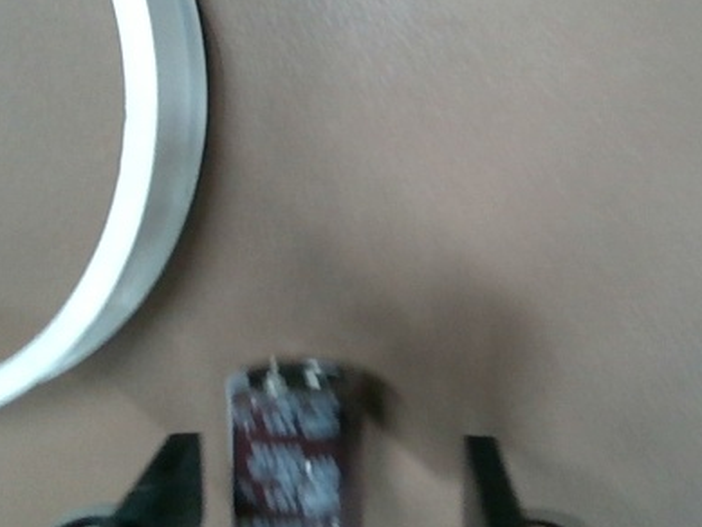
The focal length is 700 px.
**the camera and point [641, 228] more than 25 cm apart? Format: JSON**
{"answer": false}

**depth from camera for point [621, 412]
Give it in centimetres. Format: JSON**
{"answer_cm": 15.6}

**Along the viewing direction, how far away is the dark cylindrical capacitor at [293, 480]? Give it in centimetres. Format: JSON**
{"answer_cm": 14.6}

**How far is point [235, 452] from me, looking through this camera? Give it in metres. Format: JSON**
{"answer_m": 0.150}

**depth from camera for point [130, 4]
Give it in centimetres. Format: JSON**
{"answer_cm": 14.0}

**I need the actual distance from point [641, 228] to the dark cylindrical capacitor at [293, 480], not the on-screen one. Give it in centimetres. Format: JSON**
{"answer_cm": 9.1}

